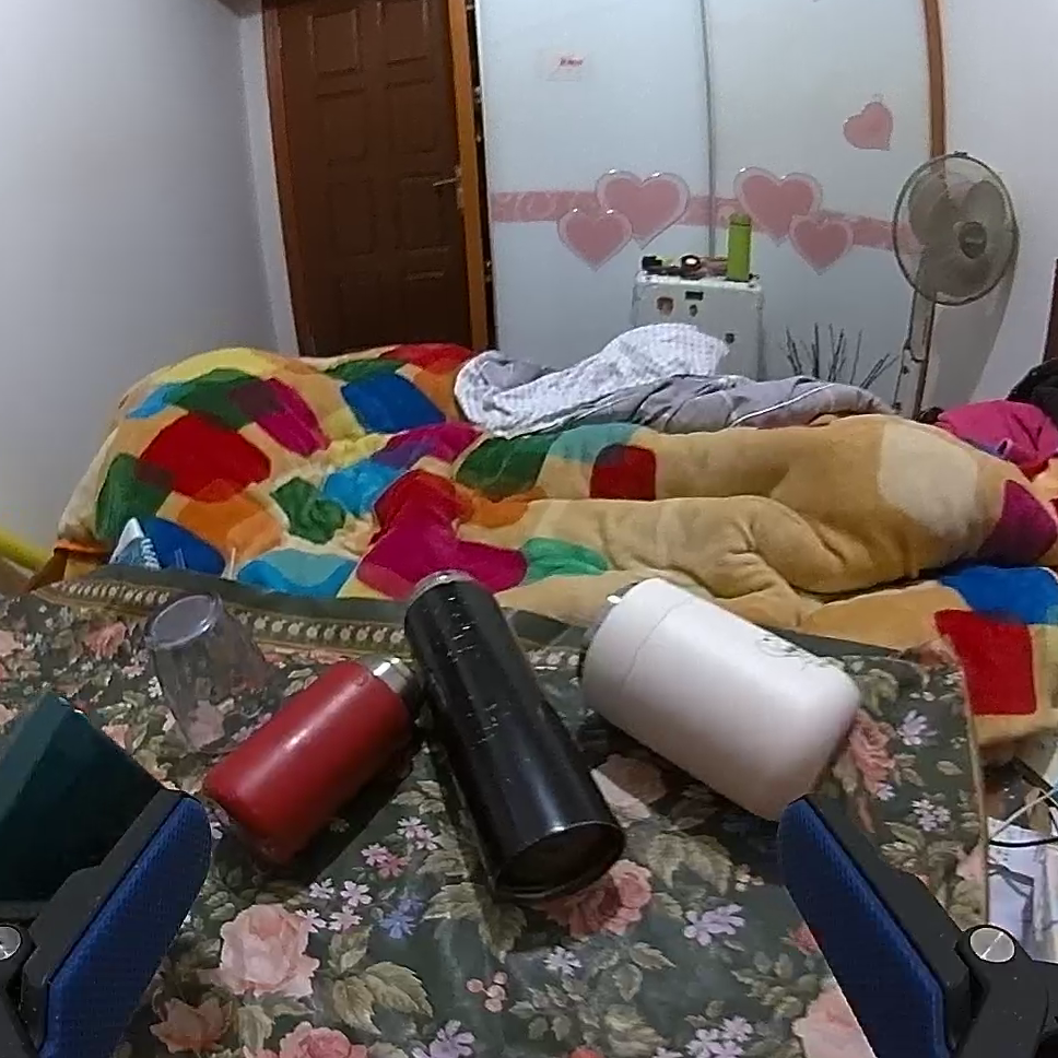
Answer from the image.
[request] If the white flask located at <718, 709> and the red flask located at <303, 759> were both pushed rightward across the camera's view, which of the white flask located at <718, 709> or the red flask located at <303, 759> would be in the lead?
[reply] the white flask
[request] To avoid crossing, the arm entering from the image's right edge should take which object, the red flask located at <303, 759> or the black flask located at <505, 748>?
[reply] the black flask
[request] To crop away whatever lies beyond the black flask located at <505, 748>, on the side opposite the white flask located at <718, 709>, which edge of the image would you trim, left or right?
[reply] left
